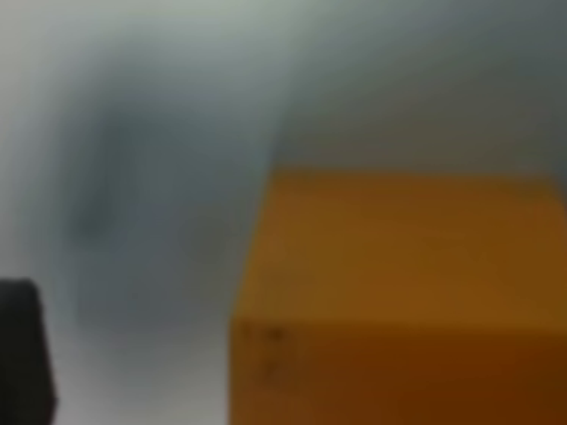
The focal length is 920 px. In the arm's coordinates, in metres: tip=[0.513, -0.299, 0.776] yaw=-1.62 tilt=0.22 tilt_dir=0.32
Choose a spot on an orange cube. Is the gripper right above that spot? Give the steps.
Orange cube: pixel (428, 311)
Going straight down, the gripper lands at: (343, 313)
Gap right in the picture ≈ 0.009 m
Gap up in the picture ≈ 0.009 m
Picture right, in the arm's axes = (cos(yaw), sin(yaw)) = (cos(-1.62), sin(-1.62)) = (-0.049, -0.999)
Picture up, in the arm's axes = (-sin(yaw), cos(yaw)) = (0.999, -0.049)
Move = gap right · picture right + gap up · picture up = 0.009 · (-0.049, -0.999) + 0.009 · (0.999, -0.049) = (0.009, -0.009) m
New position = tip + move = (0.513, -0.299) + (0.009, -0.009) = (0.522, -0.308) m
Length of the move = √(0.009² + (-0.009)²) = 0.013 m
Lined up (within 0.02 m)? 0.013 < 0.02, so yes
